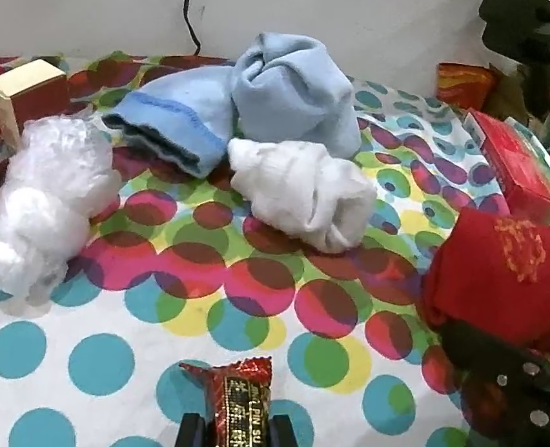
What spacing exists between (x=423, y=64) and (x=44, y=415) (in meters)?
0.413

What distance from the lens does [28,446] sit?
95 mm

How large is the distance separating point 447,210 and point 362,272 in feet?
0.315

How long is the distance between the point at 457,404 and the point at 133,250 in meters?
0.154

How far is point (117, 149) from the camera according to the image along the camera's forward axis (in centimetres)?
20.9

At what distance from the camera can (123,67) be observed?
0.855 ft

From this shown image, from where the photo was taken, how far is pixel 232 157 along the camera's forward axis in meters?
0.190

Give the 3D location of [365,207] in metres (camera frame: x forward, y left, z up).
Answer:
(0.170, -0.039, 0.008)

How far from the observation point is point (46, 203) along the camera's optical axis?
4.94 inches

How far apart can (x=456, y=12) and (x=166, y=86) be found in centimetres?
29.9

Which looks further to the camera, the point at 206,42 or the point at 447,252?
the point at 206,42

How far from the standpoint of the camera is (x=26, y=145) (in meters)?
0.127

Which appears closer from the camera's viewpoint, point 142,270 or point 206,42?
point 142,270

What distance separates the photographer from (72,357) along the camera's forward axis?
0.122 metres

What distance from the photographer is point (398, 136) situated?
294 mm

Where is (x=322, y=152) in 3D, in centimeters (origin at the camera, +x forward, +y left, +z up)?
(18.6, -2.3, 3.4)

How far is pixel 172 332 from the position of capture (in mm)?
139

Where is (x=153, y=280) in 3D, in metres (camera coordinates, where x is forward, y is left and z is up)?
(0.153, 0.049, -0.022)

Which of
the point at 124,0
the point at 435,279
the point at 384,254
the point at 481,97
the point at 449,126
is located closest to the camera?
the point at 435,279

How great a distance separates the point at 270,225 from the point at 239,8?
0.198m

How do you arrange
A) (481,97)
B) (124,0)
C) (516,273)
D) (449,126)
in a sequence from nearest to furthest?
(516,273), (124,0), (449,126), (481,97)

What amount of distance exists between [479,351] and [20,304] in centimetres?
18.6
